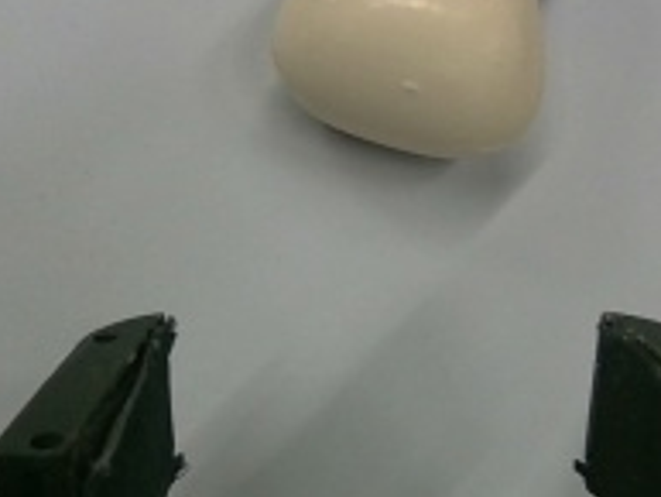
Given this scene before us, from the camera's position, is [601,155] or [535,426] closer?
[535,426]

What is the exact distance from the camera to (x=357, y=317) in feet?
0.457

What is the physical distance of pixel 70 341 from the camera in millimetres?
129

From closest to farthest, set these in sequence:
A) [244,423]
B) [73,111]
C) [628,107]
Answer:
[244,423] < [73,111] < [628,107]

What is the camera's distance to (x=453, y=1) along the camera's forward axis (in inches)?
5.04

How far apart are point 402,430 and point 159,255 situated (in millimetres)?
55

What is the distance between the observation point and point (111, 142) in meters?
0.147

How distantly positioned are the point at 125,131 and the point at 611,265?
0.333 feet

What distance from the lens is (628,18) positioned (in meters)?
0.182

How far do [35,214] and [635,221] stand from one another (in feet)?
0.395

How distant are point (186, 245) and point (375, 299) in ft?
0.121

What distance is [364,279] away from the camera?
0.143m

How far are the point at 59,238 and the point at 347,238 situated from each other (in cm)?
5.4

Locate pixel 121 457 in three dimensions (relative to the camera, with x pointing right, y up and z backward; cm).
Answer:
(-2.1, -2.1, -7.5)

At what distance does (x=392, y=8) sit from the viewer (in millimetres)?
126

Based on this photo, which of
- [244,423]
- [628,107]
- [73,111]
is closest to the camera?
[244,423]

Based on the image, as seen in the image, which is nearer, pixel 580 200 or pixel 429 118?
pixel 429 118

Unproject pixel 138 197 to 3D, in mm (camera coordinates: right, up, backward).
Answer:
(-37, 10, -143)

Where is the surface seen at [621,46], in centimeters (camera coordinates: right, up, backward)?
(6.8, 4.7, -17.8)

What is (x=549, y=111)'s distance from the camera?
0.547ft

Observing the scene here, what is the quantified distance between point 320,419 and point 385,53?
2.49 inches

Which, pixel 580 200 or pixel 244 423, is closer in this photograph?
pixel 244 423

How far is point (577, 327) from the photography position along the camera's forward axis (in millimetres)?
145
